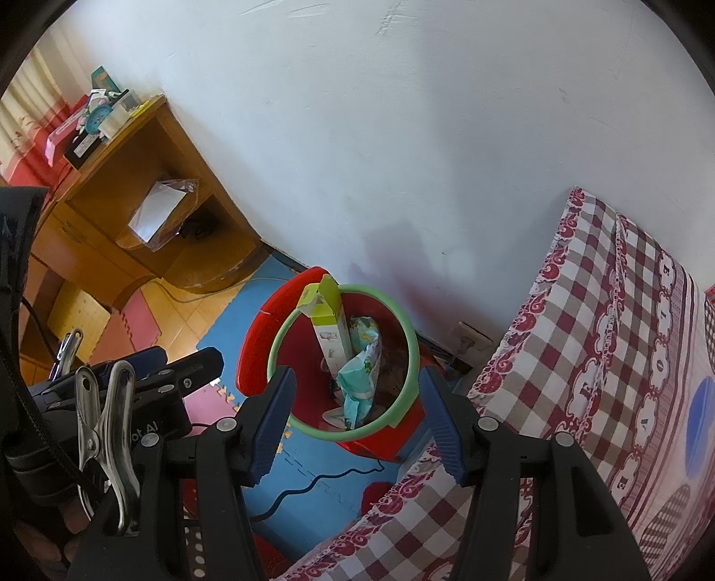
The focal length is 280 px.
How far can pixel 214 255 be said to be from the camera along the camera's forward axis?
1.065 m

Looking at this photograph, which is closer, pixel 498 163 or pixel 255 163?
pixel 498 163

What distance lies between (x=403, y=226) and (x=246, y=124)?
0.316 m

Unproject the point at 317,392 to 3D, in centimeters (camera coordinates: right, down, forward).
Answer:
(-8.4, 18.5, 53.1)

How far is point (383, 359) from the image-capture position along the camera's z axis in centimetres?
53.2

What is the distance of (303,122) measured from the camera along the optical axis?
29.7 centimetres

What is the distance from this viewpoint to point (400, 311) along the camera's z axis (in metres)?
0.437

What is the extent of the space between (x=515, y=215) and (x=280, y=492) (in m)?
0.970

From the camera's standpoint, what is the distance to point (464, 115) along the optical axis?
177mm

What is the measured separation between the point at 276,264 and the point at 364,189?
2.694ft

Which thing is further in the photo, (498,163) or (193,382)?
(498,163)

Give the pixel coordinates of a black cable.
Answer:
[278, 502]

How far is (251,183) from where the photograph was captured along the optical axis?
564mm

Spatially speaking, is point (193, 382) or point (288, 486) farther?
point (288, 486)

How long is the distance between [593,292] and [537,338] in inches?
2.12

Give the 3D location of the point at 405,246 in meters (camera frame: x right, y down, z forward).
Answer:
(0.070, -0.079, 0.402)

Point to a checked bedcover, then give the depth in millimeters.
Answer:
(581, 357), 103 millimeters

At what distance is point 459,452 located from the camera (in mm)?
67

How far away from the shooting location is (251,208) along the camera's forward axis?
720 millimetres
